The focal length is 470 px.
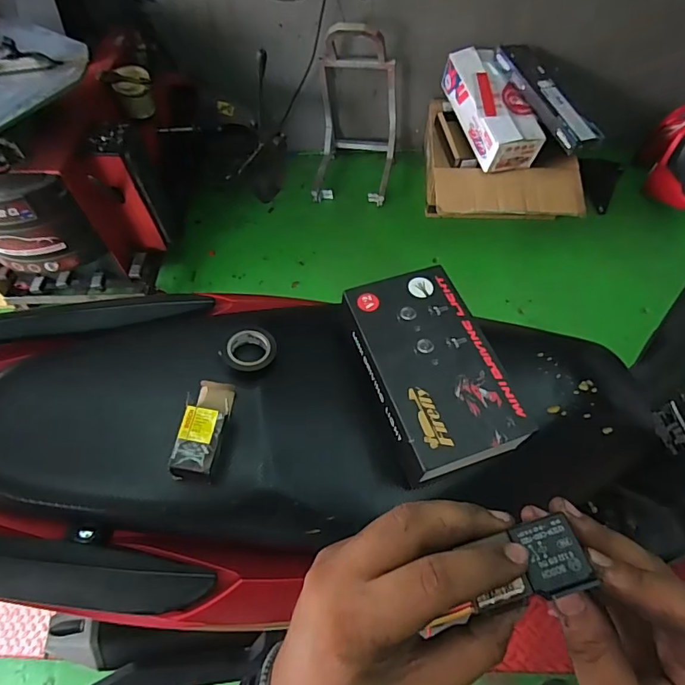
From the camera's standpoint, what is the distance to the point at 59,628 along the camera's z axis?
71.1 centimetres

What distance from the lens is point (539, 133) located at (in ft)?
5.50

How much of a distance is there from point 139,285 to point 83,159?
0.49 meters

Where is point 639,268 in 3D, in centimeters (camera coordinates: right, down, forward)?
(110.5, -27.4, 175.0)

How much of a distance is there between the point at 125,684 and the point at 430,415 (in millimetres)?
660

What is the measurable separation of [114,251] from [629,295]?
6.144ft

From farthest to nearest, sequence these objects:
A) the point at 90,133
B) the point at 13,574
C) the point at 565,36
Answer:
1. the point at 565,36
2. the point at 90,133
3. the point at 13,574

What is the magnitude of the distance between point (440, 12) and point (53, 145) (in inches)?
55.57

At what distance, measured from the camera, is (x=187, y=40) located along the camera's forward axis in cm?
202.1

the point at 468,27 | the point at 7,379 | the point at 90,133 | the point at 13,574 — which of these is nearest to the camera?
the point at 13,574

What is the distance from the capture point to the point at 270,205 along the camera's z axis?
212.2 centimetres

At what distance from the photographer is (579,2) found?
6.513 feet

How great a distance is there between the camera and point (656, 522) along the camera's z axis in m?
0.96

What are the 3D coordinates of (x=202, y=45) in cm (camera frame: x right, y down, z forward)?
(-60.4, -128.3, 203.3)

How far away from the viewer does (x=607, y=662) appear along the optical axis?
0.21 meters

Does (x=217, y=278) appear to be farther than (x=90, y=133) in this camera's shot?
Yes

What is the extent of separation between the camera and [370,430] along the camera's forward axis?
0.50m

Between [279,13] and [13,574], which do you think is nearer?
[13,574]

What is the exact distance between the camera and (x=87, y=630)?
0.71 metres

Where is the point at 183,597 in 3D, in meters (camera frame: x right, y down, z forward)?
(-0.144, 0.231, 0.426)

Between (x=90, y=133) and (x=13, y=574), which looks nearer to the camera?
(x=13, y=574)

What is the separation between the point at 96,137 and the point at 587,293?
1.77m

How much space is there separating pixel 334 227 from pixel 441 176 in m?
0.50
